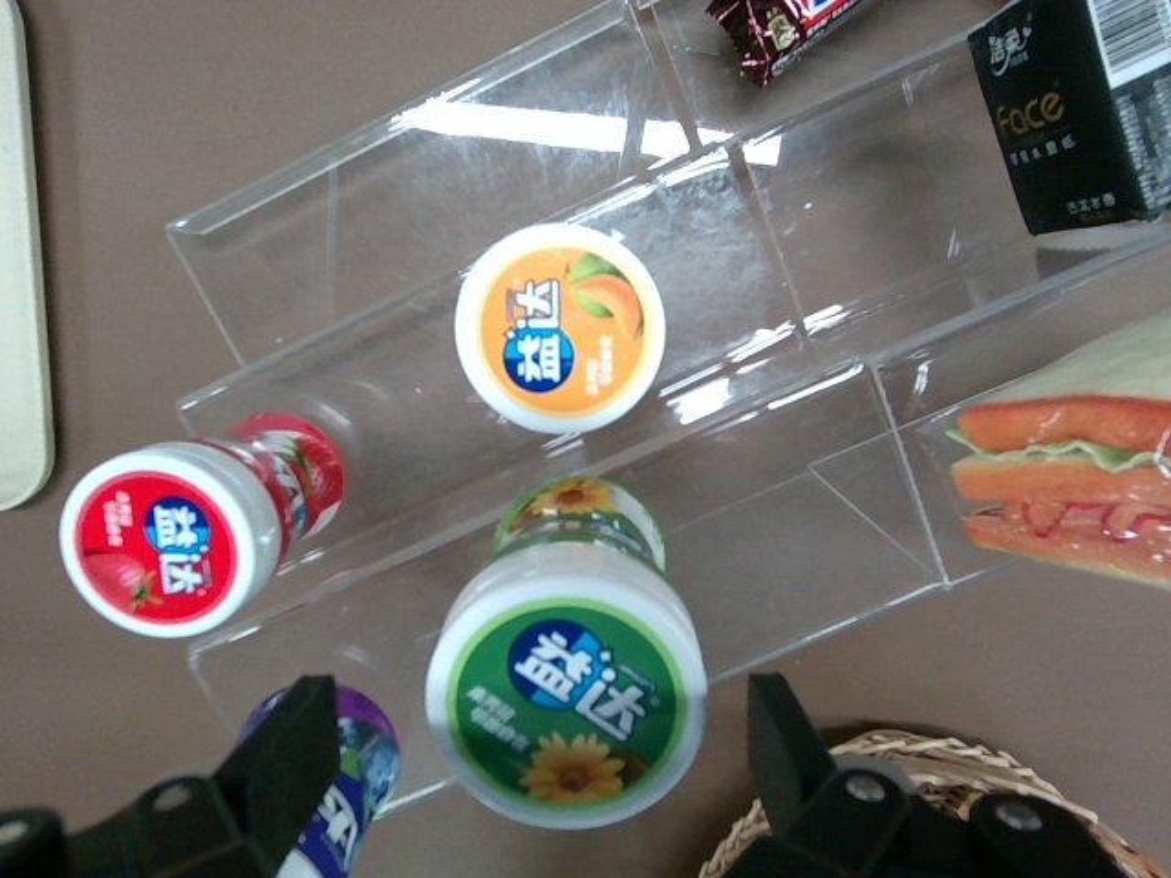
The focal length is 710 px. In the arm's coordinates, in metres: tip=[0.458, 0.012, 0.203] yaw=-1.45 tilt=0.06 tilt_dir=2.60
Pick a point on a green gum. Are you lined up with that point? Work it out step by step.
Green gum: pixel (566, 685)
Where the gripper would land: (549, 682)
Error right in the image ~ 0.005 m
Error up in the image ~ 0.009 m
Image right, in the arm's axes = (cos(yaw), sin(yaw)) = (cos(-1.45), sin(-1.45)) = (0.121, -0.993)
Image up, in the arm's axes = (-sin(yaw), cos(yaw)) = (0.993, 0.121)
Move = error right * image right + error up * image up = 0.005 * (0.121, -0.993) + 0.009 * (0.993, 0.121) = (0.010, -0.004) m
New position = tip + move = (0.458, 0.012) + (0.010, -0.004) = (0.468, 0.008) m
Length of the move = sqrt(0.010**2 + (-0.004)**2) = 0.011 m
Lined up (within 0.02 m)? 0.011 < 0.02, so yes
